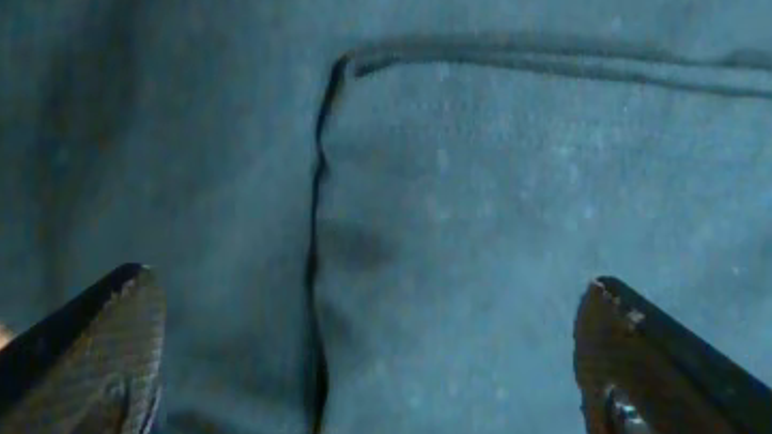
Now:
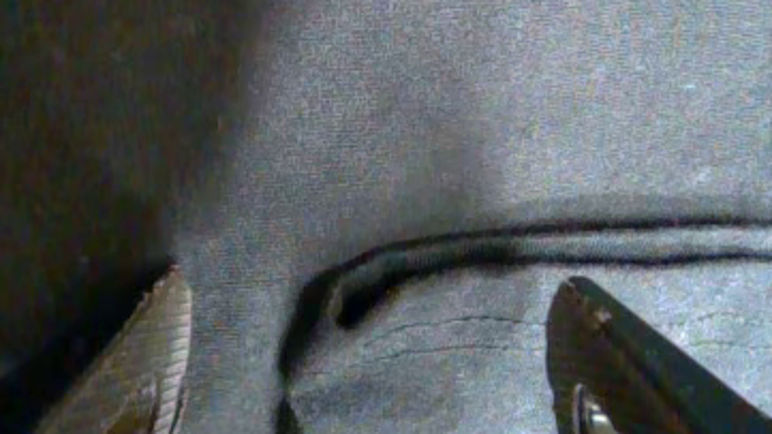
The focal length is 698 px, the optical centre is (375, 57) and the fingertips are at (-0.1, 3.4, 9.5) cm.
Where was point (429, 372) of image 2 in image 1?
[417, 145]
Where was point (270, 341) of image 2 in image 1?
[311, 104]
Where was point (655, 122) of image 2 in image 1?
out of view
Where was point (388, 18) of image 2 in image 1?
out of view
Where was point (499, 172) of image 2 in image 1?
[465, 4]
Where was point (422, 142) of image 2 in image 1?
out of view
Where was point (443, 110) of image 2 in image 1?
out of view
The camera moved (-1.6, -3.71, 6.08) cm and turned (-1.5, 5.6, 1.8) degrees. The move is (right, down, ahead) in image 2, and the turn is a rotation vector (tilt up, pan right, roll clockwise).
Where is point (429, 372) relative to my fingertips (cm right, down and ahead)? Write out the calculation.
In image 1: (417, 145)
Lens distortion: small
Without the rotation = (417, 145) rotated by (1.5, -5.6, -1.8) degrees = (351, 126)
Disparity in y = 126 − 372 = -246 px
Pixels from centre = 126 − 57 = 69 px
Depth = (focal length × move down − pixels from centre × move ahead) ÷ disparity = (698 × (-3.71) − 69 × 6.08) ÷ (-246) = (-2589.58 − 419.52) ÷ (-246) = -3009.1 ÷ (-246) = 12.2 cm
Right of the camera = (x − centre x) × depth ÷ focal length = (429 − 375) × 12.2 ÷ 698 = 0.9 cm
Down from the camera = (y − centre y) × depth ÷ focal length = (372 − 57) × 12.2 ÷ 698 = 5.5 cm
From the fingertips = (right, down, depth) − fingertips = (0.9, 5.5, 12.2) − (-0.1, 3.4, 9.5) = (1.0, 2.1, 2.7) cm
Is that point where the fingertips would close? no
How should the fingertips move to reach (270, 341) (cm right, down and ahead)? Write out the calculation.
In image 1: (311, 104)
Lens distortion: small
Without the rotation = (311, 104) rotated by (1.5, -5.6, -1.8) degrees = (243, 89)
Disparity in y = 89 − 341 = -252 px
Pixels from centre = 89 − 57 = 32 px
Depth = (focal length × move down − pixels from centre × move ahead) ÷ disparity = (698 × (-3.71) − 32 × 6.08) ÷ (-252) = (-2589.58 − 194.56) ÷ (-252) = -2784.14 ÷ (-252) = 11.0 cm
Right of the camera = (x − centre x) × depth ÷ focal length = (270 − 375) × 11.0 ÷ 698 = -1.7 cm
Down from the camera = (y − centre y) × depth ÷ focal length = (341 − 57) × 11.0 ÷ 698 = 4.5 cm
From the fingertips = (right, down, depth) − fingertips = (-1.7, 4.5, 11.0) − (-0.1, 3.4, 9.5) = (-1.6, 1.1, 1.5) cm
Is that point where the fingertips would close? maybe
